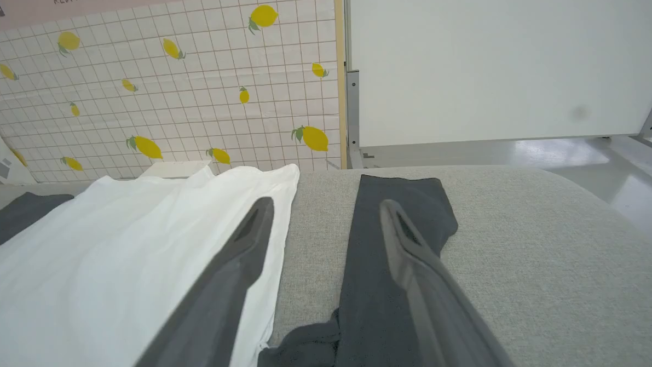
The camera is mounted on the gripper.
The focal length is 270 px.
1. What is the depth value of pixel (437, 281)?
7.1 centimeters
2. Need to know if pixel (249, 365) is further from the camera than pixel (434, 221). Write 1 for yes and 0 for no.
0
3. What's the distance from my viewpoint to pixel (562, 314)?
19.0 centimeters
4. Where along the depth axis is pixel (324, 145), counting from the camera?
88.5 centimeters
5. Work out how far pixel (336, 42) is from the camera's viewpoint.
72.0 centimeters
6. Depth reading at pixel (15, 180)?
99.9 centimeters
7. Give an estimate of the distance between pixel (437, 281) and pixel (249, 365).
15.7 centimeters
